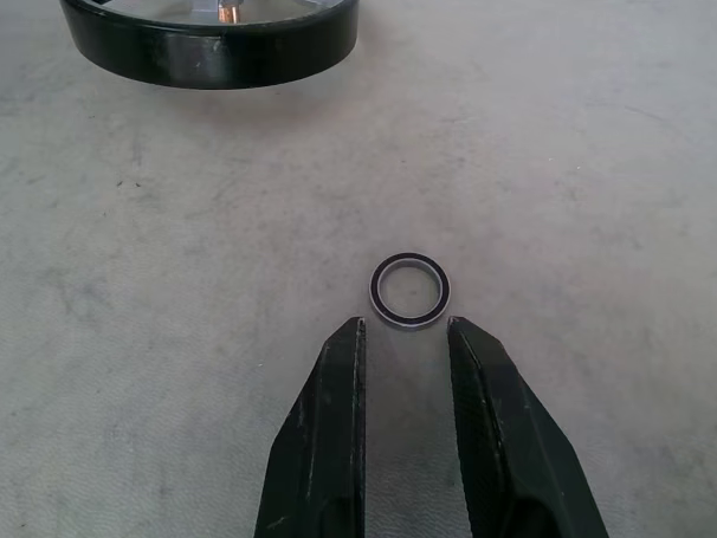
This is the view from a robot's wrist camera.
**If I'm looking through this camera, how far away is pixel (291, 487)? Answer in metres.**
0.062 m

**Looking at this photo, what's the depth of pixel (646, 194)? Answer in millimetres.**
132 mm

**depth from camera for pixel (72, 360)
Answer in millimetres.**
99 mm

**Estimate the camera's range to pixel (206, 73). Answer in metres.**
0.113 m

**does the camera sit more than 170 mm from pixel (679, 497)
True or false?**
false

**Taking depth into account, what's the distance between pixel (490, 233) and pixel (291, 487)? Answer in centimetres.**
8.4 cm

